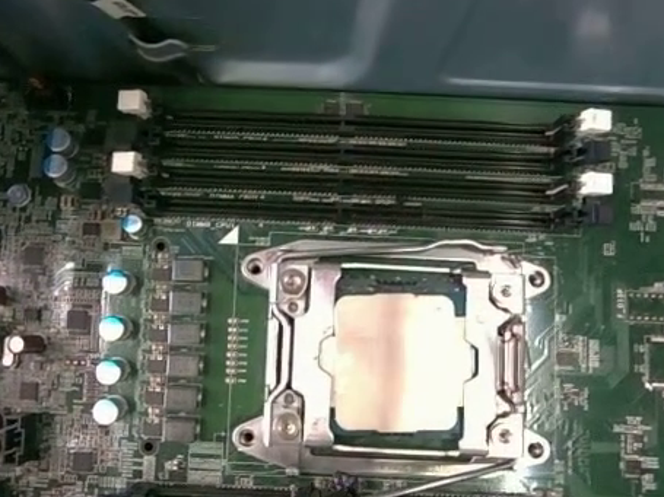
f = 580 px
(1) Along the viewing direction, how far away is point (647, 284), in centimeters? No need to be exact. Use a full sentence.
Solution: Point (647, 284) sits 20 centimeters from the camera.
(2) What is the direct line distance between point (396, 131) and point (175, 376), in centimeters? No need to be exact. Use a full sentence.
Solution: distance from point (396, 131) to point (175, 376) is roughly 11 centimeters
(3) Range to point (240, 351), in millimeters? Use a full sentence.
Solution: Point (240, 351) has a depth from the camera of 189 millimeters.
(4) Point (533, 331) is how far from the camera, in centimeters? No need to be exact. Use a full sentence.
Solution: Seen from the camera, point (533, 331) lies at a depth of 20 centimeters.
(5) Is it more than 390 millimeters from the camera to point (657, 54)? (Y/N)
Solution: N.
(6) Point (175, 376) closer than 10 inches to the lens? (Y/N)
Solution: Y.
